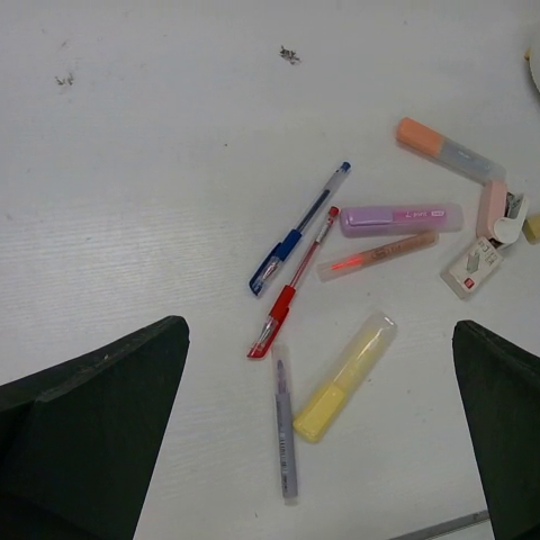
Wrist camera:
In standard image coordinates, is the x value of the orange marker @ (449, 151) less than half the image width?
no

From the camera's view, is it untrue that the orange marker @ (449, 151) is not to the right of the tan block @ (539, 226)?
no

Suppose the frame were flipped horizontally; would the white block @ (471, 266) then be leftward of the yellow marker @ (347, 376)?
yes

Would a robot that believes the blue pen @ (299, 228) is further left than the white block @ (471, 266) in this view be mistaken?
no

Sweeping across the image from its left edge, which of the tan block @ (539, 226) or the purple marker @ (399, 218) would the gripper draw level with first?
the purple marker

Two claims: the grey pen @ (285, 420) is to the left of the purple marker @ (399, 218), or the grey pen @ (285, 420) is to the right of the purple marker @ (399, 218), from the camera's view. Which direction appears in the false claim: right or left?
right

